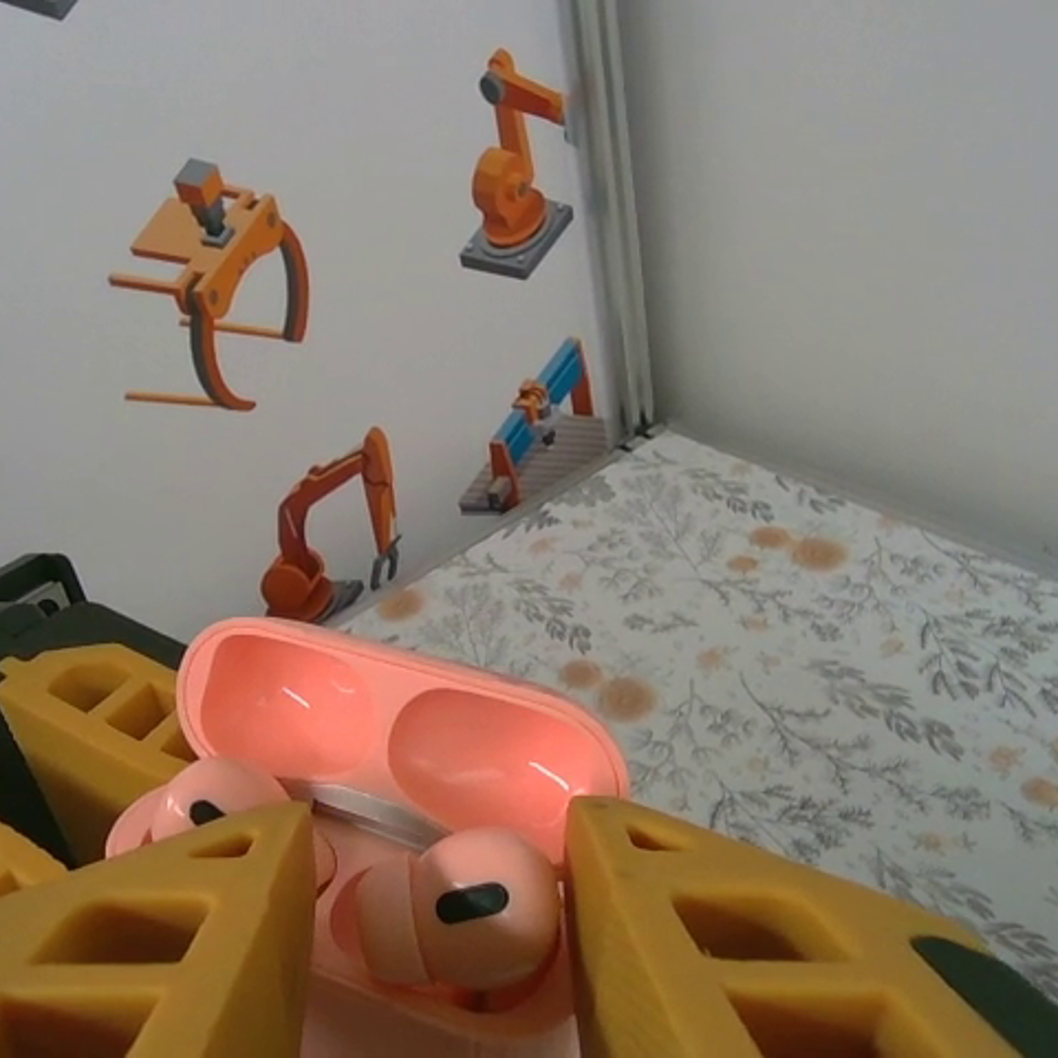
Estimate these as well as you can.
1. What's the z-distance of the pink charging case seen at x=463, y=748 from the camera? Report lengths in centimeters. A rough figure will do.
11 cm.
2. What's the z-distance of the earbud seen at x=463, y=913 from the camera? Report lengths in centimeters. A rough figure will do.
9 cm.
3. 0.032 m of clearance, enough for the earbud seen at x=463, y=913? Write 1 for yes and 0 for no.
1
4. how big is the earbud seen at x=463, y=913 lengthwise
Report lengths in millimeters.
21 mm.
